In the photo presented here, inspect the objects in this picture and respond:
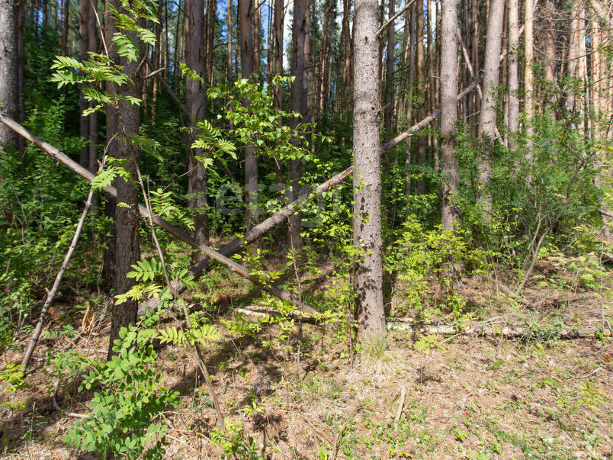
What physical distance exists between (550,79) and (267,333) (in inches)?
251

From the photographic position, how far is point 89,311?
4164 millimetres

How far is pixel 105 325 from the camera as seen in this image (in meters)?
4.09

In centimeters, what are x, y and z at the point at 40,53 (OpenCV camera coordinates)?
(-748, -494, 896)

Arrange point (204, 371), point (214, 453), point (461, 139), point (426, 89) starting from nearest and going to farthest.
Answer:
point (204, 371) → point (214, 453) → point (461, 139) → point (426, 89)

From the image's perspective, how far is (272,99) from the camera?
2950mm

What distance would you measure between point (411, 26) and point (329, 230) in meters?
9.70

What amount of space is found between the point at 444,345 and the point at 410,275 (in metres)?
0.95

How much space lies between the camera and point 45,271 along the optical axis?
3981mm

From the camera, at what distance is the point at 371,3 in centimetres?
356

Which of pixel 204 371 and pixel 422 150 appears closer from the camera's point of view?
pixel 204 371

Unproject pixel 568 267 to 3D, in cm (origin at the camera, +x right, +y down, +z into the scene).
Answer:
(389, 56, 543)

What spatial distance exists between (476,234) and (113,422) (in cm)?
558

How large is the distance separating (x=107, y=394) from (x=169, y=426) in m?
1.06

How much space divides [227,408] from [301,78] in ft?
19.9

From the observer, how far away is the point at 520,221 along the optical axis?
19.3 ft

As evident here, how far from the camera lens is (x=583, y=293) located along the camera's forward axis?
543cm

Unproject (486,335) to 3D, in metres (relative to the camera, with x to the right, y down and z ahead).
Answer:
(2.17, 1.28, 4.32)

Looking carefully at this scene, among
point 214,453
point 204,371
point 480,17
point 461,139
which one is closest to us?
point 204,371

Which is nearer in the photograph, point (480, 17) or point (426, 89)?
point (426, 89)

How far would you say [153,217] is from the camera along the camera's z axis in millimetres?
2614

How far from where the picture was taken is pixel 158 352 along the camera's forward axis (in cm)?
380

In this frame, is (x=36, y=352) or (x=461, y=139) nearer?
(x=36, y=352)
